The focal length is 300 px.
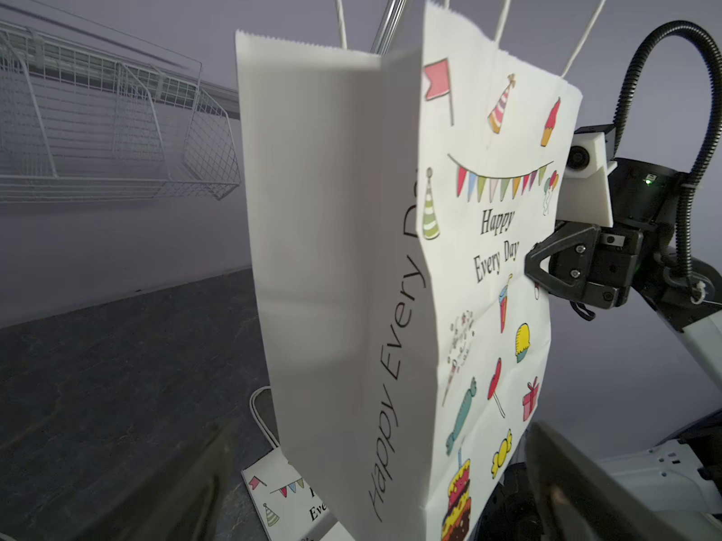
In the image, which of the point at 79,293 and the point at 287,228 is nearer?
the point at 287,228

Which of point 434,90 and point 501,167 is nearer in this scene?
point 434,90

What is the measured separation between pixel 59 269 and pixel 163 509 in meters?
0.636

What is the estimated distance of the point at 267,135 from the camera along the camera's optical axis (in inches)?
4.41

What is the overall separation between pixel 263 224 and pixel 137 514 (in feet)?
0.293

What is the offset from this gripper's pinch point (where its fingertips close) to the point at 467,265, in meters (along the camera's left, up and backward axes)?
(-0.044, 0.052, -0.038)

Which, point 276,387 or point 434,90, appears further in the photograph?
point 276,387

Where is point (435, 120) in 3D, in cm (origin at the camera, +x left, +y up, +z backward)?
(-2.3, 4.4, -9.3)

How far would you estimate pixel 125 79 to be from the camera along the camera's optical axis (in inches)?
16.97

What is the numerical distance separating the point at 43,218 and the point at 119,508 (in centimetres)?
59.7

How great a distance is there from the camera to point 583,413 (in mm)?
682

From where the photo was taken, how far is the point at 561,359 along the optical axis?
0.685m

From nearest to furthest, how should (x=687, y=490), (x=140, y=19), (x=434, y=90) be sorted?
1. (x=434, y=90)
2. (x=687, y=490)
3. (x=140, y=19)

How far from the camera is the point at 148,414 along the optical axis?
0.464 meters

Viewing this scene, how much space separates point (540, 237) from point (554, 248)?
0.016 metres

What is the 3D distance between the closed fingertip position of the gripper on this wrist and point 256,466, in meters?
0.457

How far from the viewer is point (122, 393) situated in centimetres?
47.2

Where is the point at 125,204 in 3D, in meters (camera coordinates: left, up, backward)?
(0.408, 0.109, -0.543)

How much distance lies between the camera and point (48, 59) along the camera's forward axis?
373mm

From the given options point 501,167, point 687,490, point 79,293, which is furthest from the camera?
point 79,293

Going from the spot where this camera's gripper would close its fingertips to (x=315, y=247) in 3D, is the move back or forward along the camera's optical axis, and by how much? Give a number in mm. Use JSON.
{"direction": "forward", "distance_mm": 33}

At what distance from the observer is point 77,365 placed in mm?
478

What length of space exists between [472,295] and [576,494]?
0.276 ft

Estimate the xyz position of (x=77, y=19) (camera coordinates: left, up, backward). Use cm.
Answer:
(34.4, 28.7, -38.0)

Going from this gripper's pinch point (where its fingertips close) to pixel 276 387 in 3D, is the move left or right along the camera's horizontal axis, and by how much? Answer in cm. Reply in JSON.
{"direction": "left", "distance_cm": 4.8}

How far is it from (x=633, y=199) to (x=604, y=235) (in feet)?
0.243

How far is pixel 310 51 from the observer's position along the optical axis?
0.326ft
